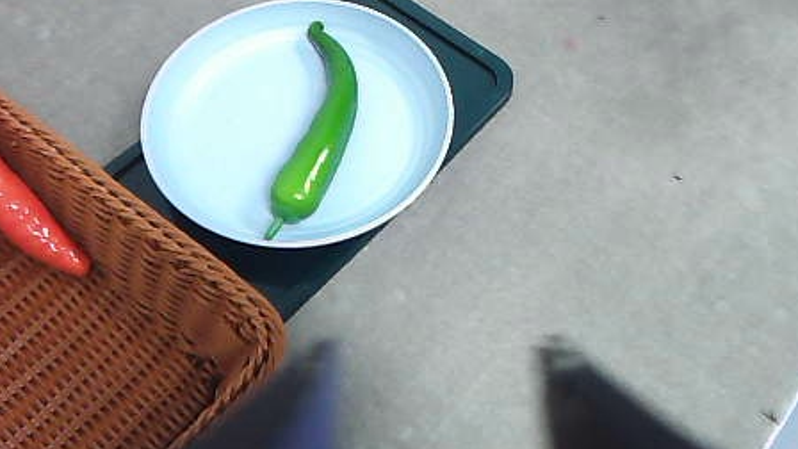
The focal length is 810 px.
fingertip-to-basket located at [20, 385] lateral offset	22.7 cm to the left
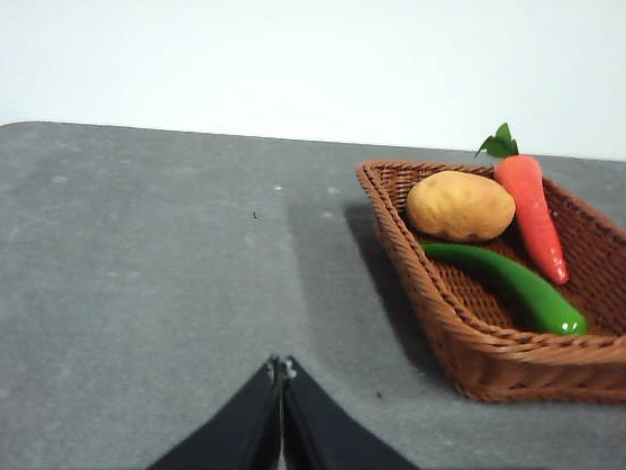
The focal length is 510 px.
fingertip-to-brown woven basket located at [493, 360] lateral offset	11.1 cm to the right
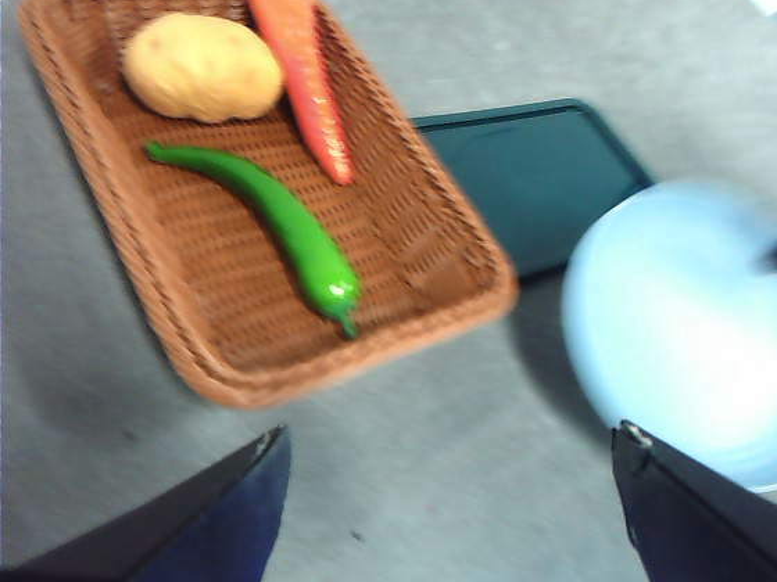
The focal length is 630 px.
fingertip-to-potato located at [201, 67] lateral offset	14.9 cm to the left
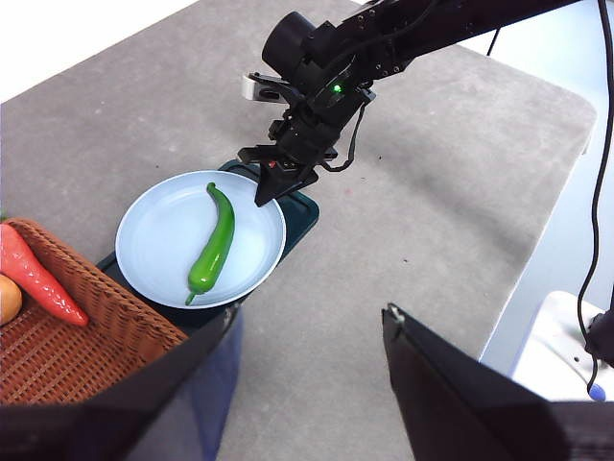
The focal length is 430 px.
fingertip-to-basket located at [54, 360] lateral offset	26.2 cm to the left
